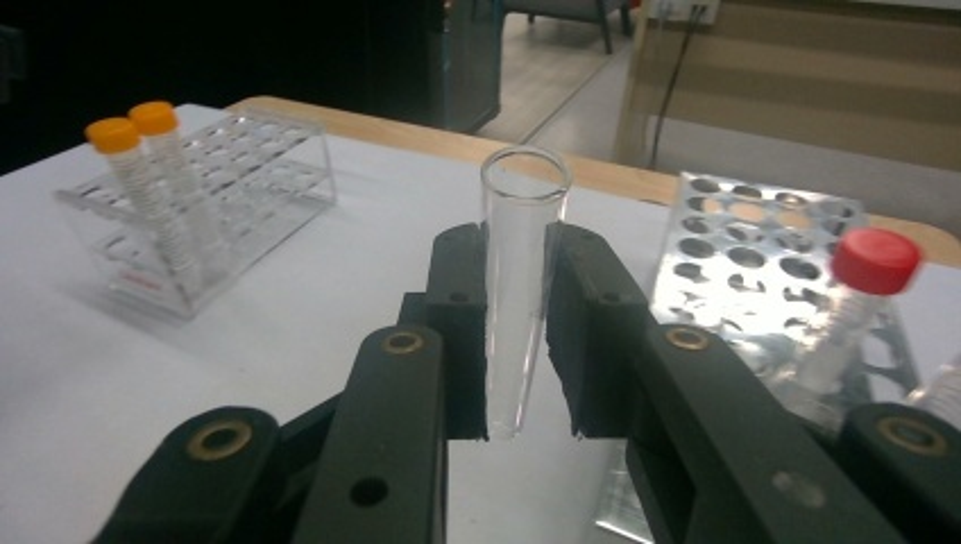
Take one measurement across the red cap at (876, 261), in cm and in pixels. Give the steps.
Real size: about 2.1 cm
Opposite edges: (866, 293), (887, 230)
Size in pixels = sqrt((887 - 866)^2 + (293 - 230)^2) = 66 px
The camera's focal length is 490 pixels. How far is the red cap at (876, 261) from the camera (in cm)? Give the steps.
Depth = focal length * real size / size in pixels = 490 * 2.1 / 66 = 15.6 cm
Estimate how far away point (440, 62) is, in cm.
155.5
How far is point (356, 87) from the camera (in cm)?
146.0
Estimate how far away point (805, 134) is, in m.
1.322
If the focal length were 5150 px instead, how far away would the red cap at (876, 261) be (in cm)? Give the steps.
Depth = focal length * real size / size in pixels = 5150 * 2.1 / 66 = 163.9 cm
